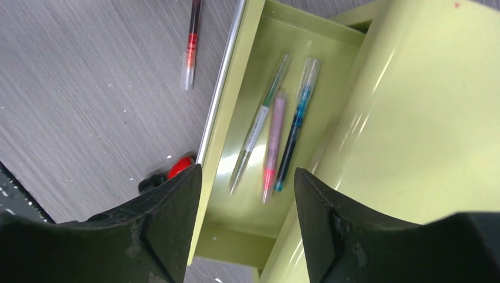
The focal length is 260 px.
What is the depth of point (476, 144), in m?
0.17
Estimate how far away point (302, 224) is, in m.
0.12
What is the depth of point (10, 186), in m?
0.34
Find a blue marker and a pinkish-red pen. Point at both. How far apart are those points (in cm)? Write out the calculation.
Blue marker: at (311, 69), depth ≈ 24.4 cm
Pinkish-red pen: at (280, 100), depth ≈ 24.9 cm
Offset across the image ≈ 4.2 cm
Depth offset = 24.9 - 24.4 = 0.5 cm
Total distance = sqrt(offset across the image^2 + depth offset^2) = sqrt(4.2^2 + 0.5^2) = 4.2 cm
